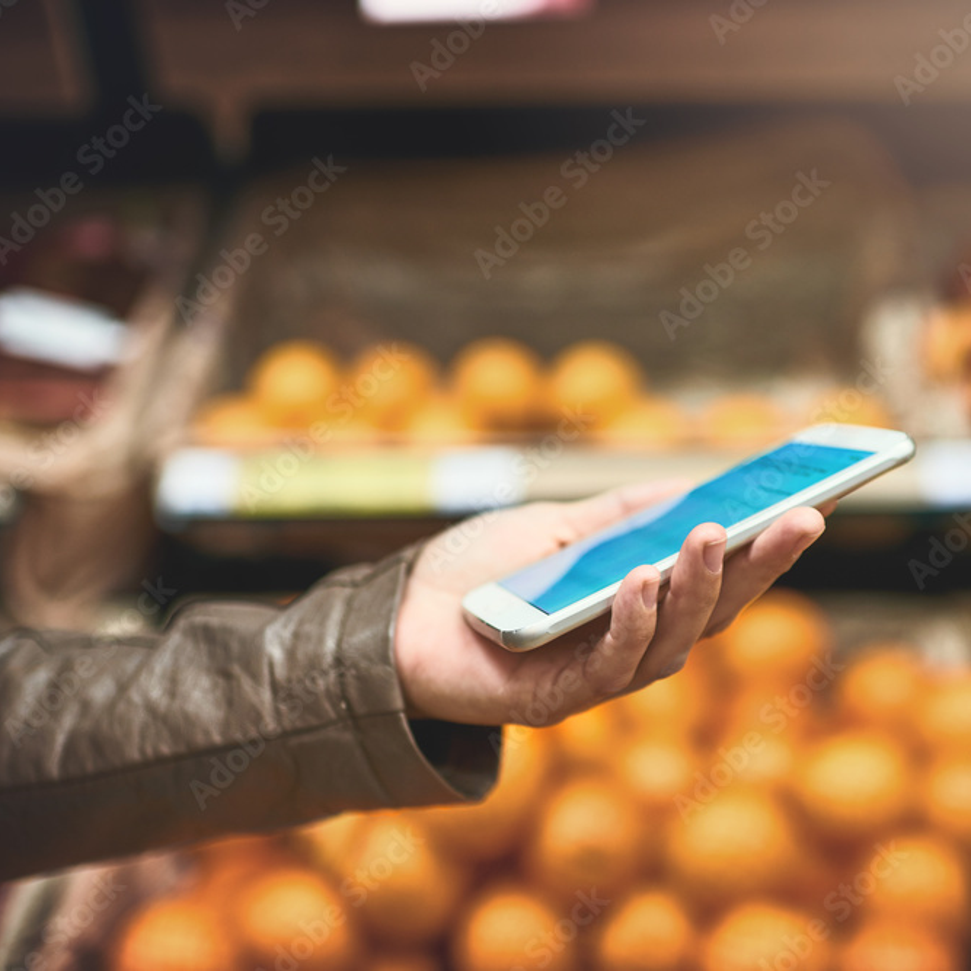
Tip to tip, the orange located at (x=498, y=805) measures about 7 centimetres.
